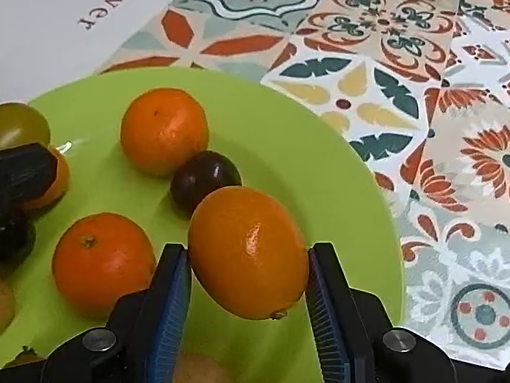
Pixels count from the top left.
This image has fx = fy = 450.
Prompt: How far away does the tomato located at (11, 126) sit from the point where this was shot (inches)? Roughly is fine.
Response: About 5 inches

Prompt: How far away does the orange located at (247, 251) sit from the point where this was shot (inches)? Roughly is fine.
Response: About 4 inches

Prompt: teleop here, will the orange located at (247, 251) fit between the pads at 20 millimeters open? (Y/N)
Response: N

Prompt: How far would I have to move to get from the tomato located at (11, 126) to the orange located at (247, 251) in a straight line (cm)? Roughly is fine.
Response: About 9 centimeters

